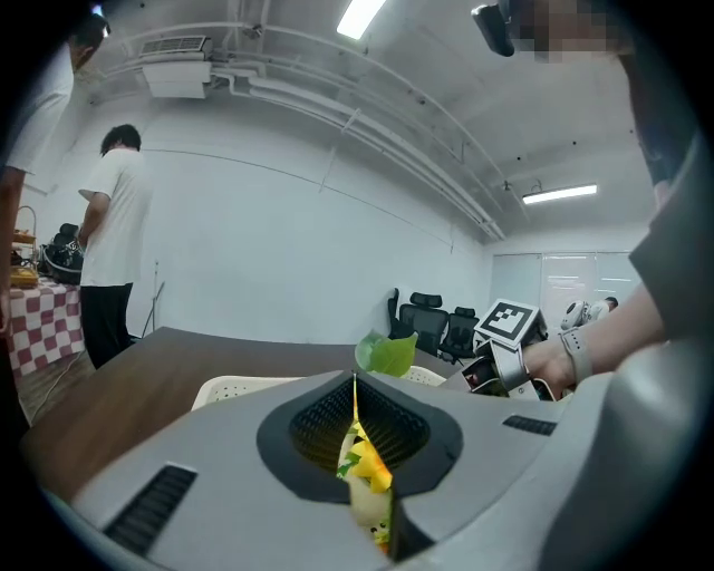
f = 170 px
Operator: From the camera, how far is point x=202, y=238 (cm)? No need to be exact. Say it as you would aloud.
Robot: One hundred twenty-three centimetres.
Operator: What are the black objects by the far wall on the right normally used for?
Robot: They are office chairs, used for sitting on.
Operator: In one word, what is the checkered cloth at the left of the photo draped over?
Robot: Table
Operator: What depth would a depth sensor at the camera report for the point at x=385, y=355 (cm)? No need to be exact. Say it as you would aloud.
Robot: Twenty-one centimetres.
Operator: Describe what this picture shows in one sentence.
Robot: A fisheye view over a grey gripper shows a dark table in a white-walled room, with people standing around and office chairs in the background.
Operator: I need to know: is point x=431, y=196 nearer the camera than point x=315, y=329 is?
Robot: Nope.
